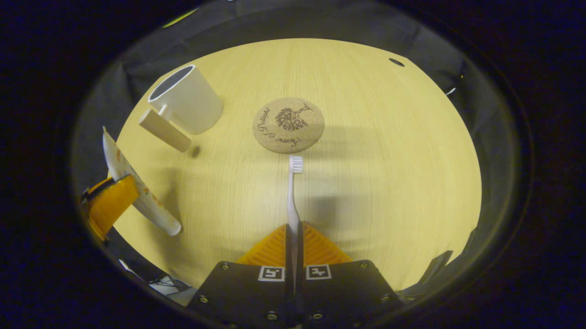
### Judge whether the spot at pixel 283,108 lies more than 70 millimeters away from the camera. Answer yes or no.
Yes

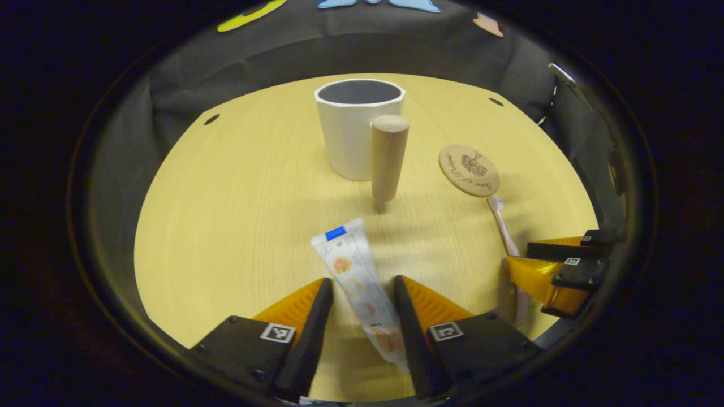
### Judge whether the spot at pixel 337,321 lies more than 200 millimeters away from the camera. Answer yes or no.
No

